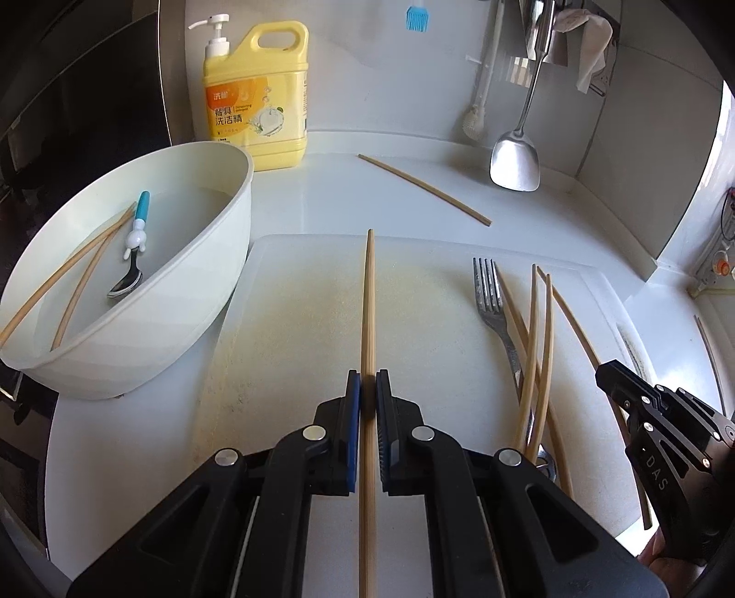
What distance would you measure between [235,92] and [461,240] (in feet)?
1.071

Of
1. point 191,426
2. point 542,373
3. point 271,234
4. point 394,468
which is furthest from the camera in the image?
point 271,234

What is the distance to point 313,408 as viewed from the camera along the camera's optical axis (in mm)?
143

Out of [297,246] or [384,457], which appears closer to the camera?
[384,457]

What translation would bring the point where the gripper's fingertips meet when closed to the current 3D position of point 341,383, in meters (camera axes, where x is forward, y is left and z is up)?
(0.023, 0.015, -0.008)

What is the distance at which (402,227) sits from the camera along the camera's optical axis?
0.274 metres

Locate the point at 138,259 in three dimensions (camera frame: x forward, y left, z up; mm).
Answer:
(187, 205, 44)

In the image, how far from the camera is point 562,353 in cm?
17.7

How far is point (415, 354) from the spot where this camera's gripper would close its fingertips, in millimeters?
49

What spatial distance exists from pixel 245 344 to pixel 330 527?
117mm

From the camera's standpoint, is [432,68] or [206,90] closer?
[206,90]

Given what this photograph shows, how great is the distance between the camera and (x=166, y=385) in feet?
0.480

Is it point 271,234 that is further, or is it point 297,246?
point 271,234

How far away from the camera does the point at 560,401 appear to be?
0.152 metres

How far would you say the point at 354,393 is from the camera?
101 millimetres

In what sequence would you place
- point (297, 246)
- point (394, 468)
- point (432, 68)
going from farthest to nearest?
point (432, 68) > point (297, 246) > point (394, 468)

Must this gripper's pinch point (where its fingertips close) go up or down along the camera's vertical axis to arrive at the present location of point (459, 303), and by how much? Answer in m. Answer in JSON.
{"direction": "up", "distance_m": 0.038}

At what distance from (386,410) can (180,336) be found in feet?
0.432

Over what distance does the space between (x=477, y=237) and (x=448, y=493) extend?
27.3 cm

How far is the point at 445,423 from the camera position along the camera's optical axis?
0.142 meters

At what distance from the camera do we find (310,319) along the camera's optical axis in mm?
180

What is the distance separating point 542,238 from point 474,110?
0.787ft

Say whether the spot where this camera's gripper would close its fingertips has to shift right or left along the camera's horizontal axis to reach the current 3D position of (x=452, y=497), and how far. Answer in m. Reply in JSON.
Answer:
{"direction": "right", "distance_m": 0.020}

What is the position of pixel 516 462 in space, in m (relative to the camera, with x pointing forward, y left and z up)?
(0.061, -0.041, -0.042)

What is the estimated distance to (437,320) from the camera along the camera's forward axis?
18.8cm

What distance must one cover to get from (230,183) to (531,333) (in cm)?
30.1

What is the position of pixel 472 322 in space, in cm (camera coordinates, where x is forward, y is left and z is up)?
(18.9, -7.4, -1.0)
